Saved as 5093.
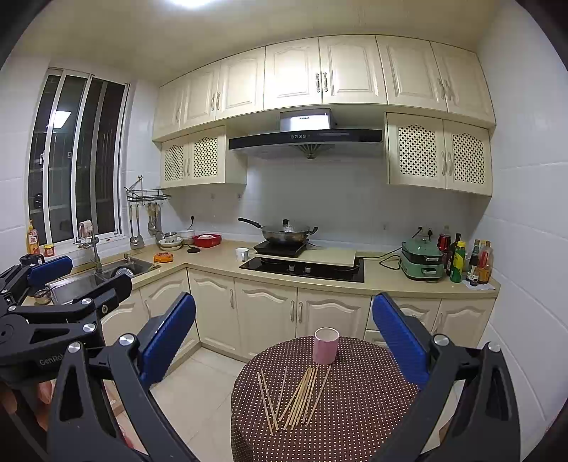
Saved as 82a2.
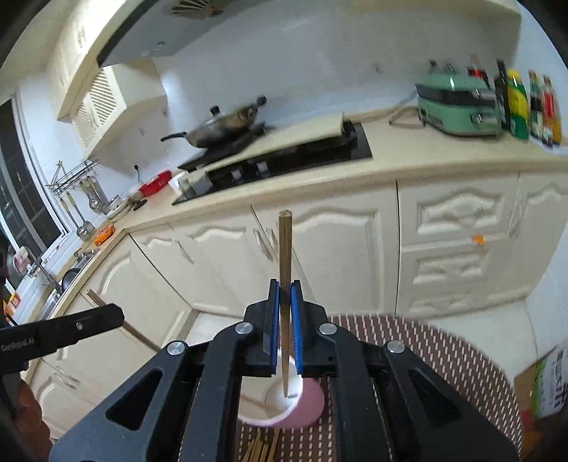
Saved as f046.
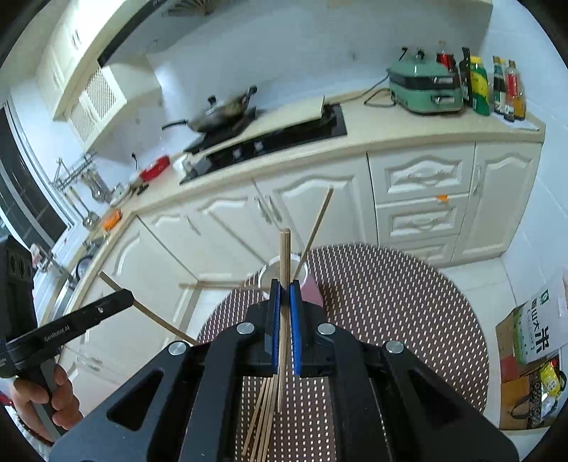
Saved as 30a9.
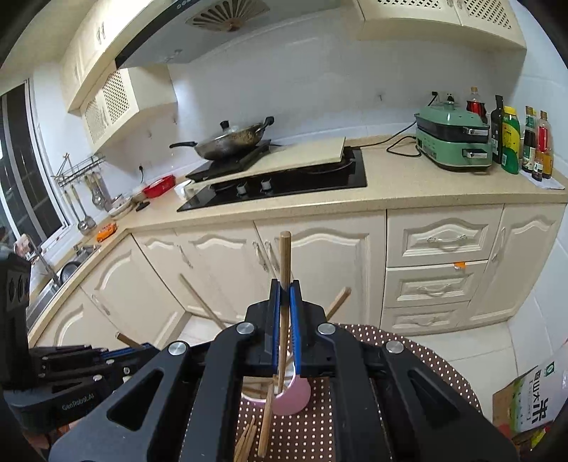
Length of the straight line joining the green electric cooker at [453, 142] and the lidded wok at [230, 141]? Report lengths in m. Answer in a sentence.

The distance is about 0.78 meters.

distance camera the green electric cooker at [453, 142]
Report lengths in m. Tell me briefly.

0.47 meters from the camera.

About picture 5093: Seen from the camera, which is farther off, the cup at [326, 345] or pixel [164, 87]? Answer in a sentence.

Pixel [164, 87] is farther.

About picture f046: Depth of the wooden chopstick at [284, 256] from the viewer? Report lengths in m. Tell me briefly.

0.11 meters or so.

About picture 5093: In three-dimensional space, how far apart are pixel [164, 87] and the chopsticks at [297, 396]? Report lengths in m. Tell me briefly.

Roughly 2.31 meters.

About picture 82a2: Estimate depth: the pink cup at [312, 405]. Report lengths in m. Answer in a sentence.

It's about 0.17 meters away.

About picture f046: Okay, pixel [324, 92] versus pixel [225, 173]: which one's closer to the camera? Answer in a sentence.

The nearer one is pixel [225, 173].

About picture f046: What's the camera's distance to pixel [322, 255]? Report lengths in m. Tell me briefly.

Roughly 0.47 meters from the viewpoint.

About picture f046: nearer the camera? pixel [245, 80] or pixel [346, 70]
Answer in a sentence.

Pretty sure it's pixel [346, 70].

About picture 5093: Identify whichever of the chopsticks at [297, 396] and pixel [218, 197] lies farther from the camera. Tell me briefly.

Probably pixel [218, 197].

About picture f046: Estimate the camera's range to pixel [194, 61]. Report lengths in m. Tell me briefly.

Roughly 0.89 meters.

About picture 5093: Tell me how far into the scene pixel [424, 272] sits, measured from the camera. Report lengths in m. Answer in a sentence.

It's roughly 1.01 meters from the lens.

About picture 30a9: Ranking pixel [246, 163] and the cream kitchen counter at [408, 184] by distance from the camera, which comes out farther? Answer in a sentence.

It's pixel [246, 163].

